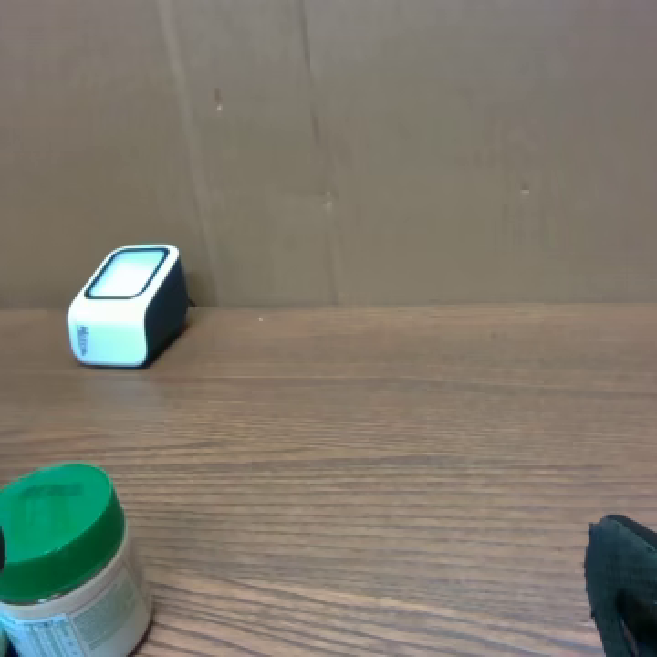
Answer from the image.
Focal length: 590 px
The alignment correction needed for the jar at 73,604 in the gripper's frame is 0.103 meters left and 0.149 meters down.
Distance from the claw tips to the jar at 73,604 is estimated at 0.213 meters.
